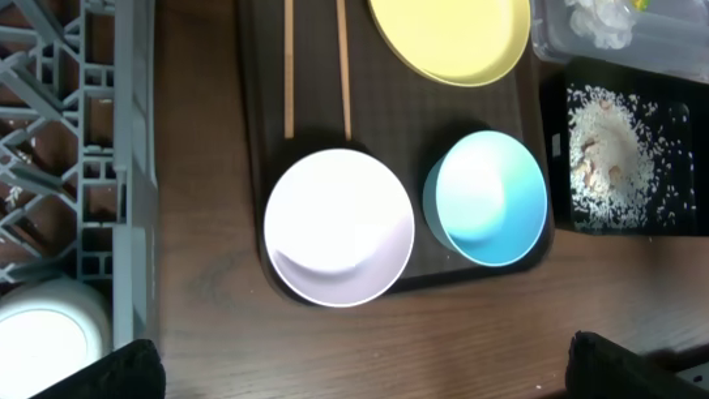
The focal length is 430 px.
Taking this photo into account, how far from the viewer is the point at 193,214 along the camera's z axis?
1.093 feet

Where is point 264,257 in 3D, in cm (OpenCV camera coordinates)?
(-7.3, 4.7, 34.5)

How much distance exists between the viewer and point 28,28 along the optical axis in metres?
0.30

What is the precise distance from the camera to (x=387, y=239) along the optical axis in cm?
36.0

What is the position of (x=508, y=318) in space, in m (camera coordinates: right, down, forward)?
(0.156, 0.121, 0.423)

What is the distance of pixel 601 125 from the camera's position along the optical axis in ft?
1.61

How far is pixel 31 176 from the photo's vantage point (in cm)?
27.9

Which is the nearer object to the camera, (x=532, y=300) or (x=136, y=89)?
(x=136, y=89)

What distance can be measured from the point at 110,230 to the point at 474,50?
14.54 inches

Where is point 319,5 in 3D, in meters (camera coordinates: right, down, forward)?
(-0.031, -0.173, 0.382)

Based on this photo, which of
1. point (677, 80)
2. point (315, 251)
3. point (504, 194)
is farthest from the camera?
point (677, 80)

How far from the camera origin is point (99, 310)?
23.7 cm

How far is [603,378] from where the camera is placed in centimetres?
8.0

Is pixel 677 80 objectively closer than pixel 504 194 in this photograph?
No

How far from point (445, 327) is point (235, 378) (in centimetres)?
19.4

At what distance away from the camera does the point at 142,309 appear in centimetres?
25.5

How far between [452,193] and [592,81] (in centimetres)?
23.2

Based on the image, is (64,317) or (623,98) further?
(623,98)

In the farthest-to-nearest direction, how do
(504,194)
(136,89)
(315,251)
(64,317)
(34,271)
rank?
(504,194), (315,251), (34,271), (136,89), (64,317)

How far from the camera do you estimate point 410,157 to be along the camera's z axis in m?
0.40

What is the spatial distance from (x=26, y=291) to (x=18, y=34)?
18.1 centimetres

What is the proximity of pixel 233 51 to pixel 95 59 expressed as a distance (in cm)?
10.1
